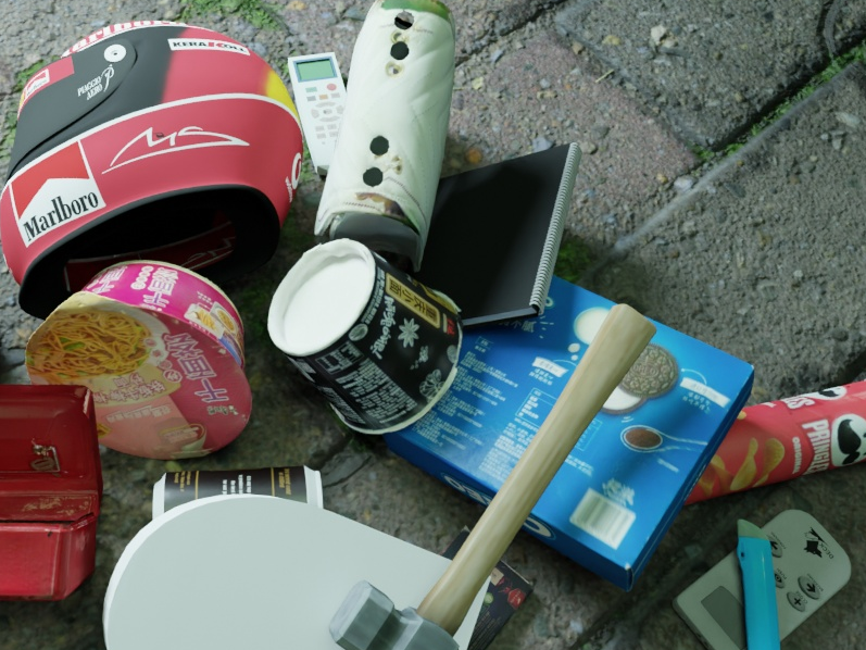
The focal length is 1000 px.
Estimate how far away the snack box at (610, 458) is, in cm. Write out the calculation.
Opposite edges: (462, 336), (699, 480)
Real size: about 22.6 cm
Size in pixels = sqrt((699 - 462)^2 + (480 - 336)^2) = 277 px
Depth = focal length * real size / size in pixels = 1000 * 22.6 / 277 = 81.6 cm
